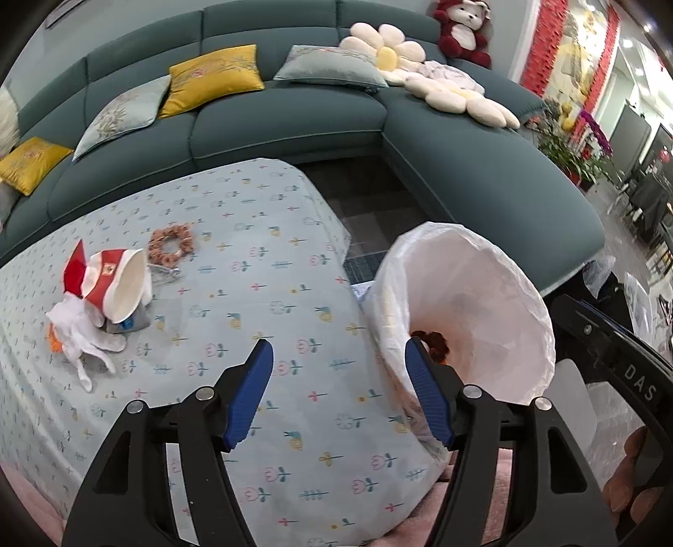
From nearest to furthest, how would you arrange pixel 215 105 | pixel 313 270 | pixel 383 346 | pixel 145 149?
pixel 383 346 < pixel 313 270 < pixel 145 149 < pixel 215 105

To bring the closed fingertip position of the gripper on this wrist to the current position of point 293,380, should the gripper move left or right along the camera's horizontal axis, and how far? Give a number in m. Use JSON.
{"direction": "left", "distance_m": 0.042}

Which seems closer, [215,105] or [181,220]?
[181,220]

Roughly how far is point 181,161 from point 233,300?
69.1cm

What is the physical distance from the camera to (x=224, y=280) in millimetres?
289

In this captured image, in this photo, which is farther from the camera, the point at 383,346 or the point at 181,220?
the point at 181,220

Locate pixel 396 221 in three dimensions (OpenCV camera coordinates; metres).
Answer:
(0.240, -0.211, 1.016)

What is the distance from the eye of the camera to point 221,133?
68.5cm

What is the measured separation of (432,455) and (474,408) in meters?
0.221

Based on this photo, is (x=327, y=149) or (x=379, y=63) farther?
(x=379, y=63)

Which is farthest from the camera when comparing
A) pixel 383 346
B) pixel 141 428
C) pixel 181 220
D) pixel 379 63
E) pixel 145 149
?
pixel 379 63

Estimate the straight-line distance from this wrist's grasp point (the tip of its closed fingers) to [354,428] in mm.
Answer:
134

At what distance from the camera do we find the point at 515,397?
23.3 cm

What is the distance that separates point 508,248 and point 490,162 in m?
0.287

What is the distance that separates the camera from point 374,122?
2.701 feet

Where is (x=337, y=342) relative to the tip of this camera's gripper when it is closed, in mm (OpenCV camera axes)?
(0, 35, 127)

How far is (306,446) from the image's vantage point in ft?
0.641

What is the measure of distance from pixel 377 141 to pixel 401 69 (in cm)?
65.7

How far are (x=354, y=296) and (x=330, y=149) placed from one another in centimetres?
76.9

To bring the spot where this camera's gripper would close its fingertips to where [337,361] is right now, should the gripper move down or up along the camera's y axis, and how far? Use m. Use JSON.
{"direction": "down", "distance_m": 0.051}

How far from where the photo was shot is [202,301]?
27.1cm

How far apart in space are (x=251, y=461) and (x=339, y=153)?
978 millimetres

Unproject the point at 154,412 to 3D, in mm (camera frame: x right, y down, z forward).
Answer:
(-63, 48, 63)

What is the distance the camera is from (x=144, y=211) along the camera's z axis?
0.353 m

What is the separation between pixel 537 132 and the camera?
4.011ft

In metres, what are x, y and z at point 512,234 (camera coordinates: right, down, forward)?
(0.394, -0.088, 0.482)

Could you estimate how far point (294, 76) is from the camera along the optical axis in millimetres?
767
